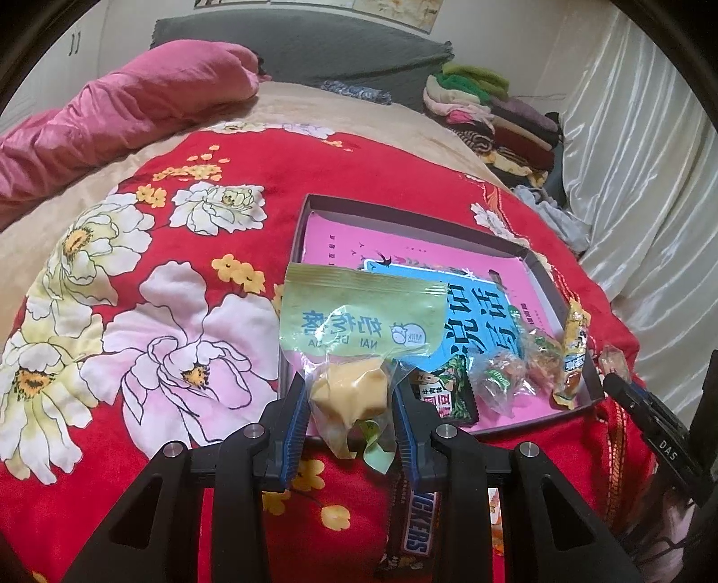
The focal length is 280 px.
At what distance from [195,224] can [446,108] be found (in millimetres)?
1670

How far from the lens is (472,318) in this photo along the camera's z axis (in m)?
0.241

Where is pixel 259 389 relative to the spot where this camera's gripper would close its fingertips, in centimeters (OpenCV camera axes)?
(-5.8, 1.6, 2.8)

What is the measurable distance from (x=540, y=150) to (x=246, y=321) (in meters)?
1.981

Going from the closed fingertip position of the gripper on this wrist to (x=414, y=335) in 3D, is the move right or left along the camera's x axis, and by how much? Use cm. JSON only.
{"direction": "right", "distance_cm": 2.7}

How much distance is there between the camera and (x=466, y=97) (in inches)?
46.89

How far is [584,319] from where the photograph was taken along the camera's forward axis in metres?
0.212

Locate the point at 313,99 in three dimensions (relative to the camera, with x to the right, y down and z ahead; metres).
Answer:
(-0.160, -0.819, 0.863)

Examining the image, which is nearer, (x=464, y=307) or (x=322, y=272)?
(x=322, y=272)

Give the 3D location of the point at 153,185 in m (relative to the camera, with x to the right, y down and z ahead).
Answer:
(-0.227, -0.138, 0.231)

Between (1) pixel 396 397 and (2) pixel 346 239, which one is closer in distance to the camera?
(1) pixel 396 397

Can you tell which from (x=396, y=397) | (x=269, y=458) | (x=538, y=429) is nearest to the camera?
(x=269, y=458)

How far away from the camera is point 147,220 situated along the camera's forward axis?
201 millimetres

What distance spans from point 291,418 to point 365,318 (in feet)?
0.173

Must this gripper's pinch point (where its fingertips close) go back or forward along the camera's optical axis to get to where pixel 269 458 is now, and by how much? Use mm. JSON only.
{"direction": "back", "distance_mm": 63}

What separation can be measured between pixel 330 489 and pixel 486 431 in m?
0.096

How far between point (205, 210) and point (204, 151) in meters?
0.211

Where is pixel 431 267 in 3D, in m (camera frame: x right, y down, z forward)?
(0.079, -0.041, 0.274)

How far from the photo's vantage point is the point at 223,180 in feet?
0.922

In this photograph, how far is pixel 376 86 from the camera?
4.638ft

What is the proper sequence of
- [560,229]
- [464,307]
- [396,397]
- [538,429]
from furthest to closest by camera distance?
1. [560,229]
2. [464,307]
3. [538,429]
4. [396,397]

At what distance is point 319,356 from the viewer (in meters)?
0.113

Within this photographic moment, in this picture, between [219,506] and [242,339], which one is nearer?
[219,506]

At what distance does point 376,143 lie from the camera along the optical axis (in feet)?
1.717

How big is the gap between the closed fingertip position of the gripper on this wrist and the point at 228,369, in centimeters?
8.6

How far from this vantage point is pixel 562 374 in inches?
7.69

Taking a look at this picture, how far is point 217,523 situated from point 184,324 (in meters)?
0.171
